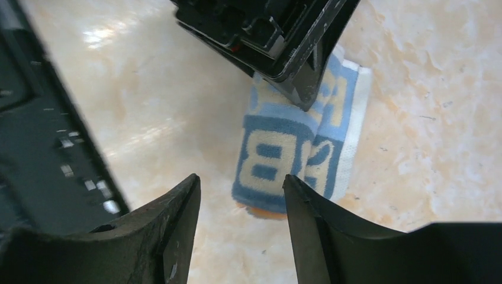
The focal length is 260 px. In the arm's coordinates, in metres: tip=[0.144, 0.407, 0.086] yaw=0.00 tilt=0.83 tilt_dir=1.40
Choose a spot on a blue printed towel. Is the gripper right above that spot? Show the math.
Blue printed towel: pixel (298, 143)
Where the gripper would land: (236, 170)
Error right in the picture ~ 0.040 m
Error up in the picture ~ 0.020 m
Picture right, in the arm's axes = (cos(yaw), sin(yaw)) = (cos(0.00), sin(0.00)) = (1.000, 0.000)
Picture up, in the arm's axes = (-sin(yaw), cos(yaw)) = (0.000, 1.000)
Move = error right * picture right + error up * picture up = 0.040 * (1.000, 0.000) + 0.020 * (0.000, 1.000) = (0.040, 0.020) m
New position = tip + move = (0.144, 0.407) + (0.040, 0.020) = (0.184, 0.427) m
Distance to move = sqrt(0.040**2 + 0.020**2) = 0.045 m
Lined up (within 0.02 m)? 0.045 >= 0.02, so no
